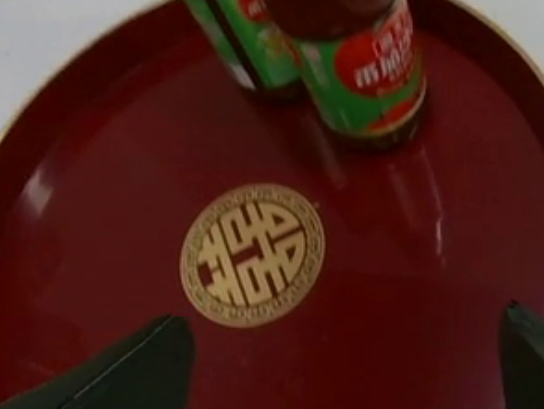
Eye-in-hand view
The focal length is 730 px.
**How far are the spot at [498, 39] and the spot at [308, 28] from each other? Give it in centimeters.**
Roughly 10.3 centimeters

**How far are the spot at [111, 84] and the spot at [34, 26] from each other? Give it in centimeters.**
Roughly 8.9 centimeters

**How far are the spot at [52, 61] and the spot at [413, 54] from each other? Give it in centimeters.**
Roughly 23.6 centimeters

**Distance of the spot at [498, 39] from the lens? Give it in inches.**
Roughly 12.6 inches

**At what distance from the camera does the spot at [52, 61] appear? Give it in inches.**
Roughly 17.6 inches

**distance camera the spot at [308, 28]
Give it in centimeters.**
Roughly 26.9 centimeters

